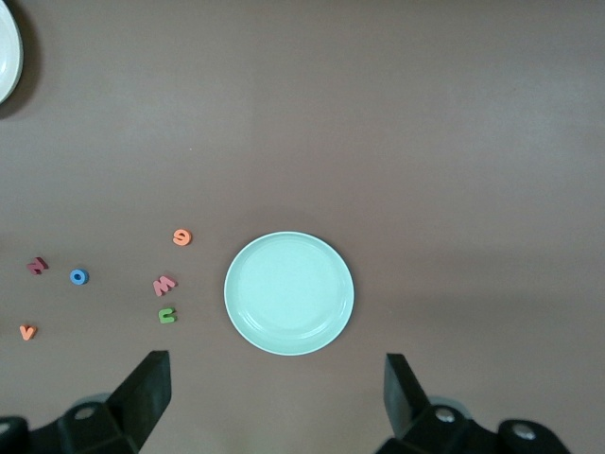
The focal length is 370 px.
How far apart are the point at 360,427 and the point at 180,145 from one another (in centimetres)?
54.6

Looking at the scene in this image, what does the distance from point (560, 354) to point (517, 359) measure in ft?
0.219

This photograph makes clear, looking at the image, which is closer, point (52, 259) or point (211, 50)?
point (211, 50)

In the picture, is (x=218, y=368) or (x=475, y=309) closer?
(x=475, y=309)

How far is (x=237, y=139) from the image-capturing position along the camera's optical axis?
54.4 cm

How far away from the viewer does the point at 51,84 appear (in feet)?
1.783

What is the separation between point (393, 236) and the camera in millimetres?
559

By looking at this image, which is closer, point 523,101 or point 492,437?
point 492,437

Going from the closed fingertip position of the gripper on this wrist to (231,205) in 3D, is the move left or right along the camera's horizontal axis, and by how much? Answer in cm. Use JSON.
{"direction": "left", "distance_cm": 10.2}

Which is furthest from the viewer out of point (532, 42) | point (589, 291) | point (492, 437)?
point (589, 291)

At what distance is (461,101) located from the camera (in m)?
0.522

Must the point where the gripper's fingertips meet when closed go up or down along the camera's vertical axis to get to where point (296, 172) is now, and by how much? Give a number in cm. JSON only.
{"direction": "up", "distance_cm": 14.3}

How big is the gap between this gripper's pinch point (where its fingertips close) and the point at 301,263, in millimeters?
404

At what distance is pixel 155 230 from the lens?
1.884 ft

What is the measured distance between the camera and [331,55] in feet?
1.703

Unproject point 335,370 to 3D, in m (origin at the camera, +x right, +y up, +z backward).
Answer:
(0.050, -0.233, -0.601)

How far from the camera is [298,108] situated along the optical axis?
53.3cm

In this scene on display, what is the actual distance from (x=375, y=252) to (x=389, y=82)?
0.817 feet

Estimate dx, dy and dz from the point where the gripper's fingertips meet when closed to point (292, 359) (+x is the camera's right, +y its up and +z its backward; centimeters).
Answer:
(-0.9, -15.6, -43.7)

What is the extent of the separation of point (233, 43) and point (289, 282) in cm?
36.2

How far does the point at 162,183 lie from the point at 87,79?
185mm

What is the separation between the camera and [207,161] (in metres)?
0.552

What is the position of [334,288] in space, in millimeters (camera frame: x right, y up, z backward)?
(46, -93, -570)

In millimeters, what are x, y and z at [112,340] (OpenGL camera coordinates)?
(-325, -189, -611)

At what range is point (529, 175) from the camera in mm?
535

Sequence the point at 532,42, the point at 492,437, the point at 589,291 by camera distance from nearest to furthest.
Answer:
the point at 492,437 → the point at 532,42 → the point at 589,291

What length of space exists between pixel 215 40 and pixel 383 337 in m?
0.517
